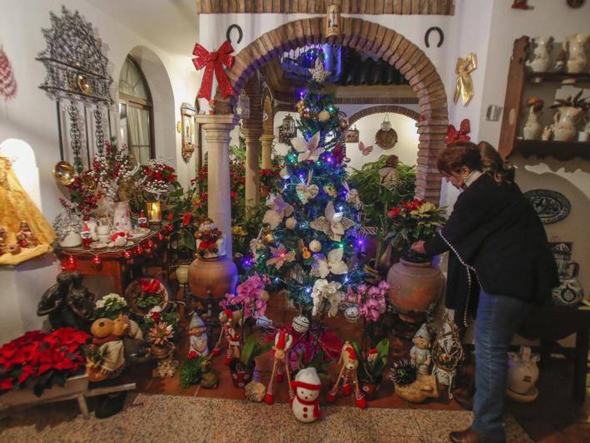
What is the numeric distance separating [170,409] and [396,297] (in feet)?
6.71

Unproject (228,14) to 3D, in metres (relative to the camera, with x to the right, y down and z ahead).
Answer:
(-0.63, -1.96, 3.25)

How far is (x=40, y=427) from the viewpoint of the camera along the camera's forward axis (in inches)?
83.5

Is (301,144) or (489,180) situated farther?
(301,144)

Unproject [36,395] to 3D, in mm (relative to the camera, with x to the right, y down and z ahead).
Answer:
(-1559, 1046, 2045)

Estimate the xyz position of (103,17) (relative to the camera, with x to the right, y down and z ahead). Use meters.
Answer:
(-2.09, -2.22, 3.73)

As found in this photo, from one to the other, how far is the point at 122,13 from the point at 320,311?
12.5 feet

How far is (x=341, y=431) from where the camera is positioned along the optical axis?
86.0 inches

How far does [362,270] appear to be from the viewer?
3.38 meters

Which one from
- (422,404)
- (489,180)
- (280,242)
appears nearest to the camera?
(489,180)

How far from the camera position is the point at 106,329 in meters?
2.37

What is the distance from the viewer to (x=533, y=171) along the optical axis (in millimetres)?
2801

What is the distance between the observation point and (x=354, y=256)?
9.99 ft

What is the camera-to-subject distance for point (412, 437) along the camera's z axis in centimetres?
216

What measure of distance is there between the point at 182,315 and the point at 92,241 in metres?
1.14

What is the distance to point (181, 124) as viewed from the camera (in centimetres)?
592

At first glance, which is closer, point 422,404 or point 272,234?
point 422,404

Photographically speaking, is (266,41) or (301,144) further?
(266,41)

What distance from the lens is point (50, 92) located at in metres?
3.04

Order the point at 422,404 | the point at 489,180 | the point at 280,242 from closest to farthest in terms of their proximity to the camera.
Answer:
the point at 489,180, the point at 422,404, the point at 280,242

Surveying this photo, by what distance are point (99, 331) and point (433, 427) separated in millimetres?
2316

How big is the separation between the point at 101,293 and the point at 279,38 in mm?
3014

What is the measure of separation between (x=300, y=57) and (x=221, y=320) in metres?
5.81
